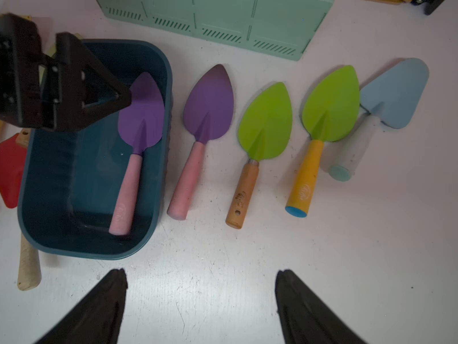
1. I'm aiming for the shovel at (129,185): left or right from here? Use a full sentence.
With the gripper as reference, the shovel at (129,185) sits to the left.
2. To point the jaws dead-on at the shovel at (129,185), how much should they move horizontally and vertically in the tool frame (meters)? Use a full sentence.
Aligning the claw with the shovel at (129,185) in gripper coordinates takes 0.106 m to the left and 0.046 m down.
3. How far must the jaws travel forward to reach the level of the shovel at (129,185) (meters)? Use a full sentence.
The remaining forward travel before the fingers are even with the shovel at (129,185) is 0.166 m.
